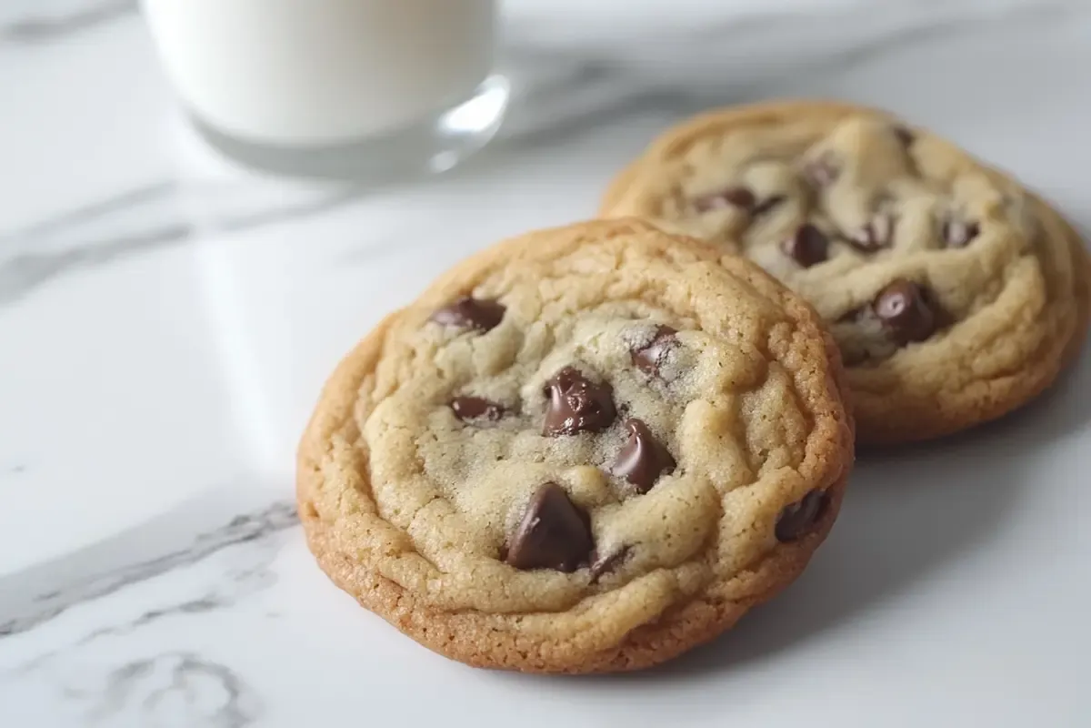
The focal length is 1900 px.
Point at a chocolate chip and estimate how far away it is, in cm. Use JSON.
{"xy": [550, 532], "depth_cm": 26.6}
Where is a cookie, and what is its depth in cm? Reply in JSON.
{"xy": [577, 452], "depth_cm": 27.7}
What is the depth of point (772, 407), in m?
0.279
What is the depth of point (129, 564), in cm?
29.2
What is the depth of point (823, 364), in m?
0.284
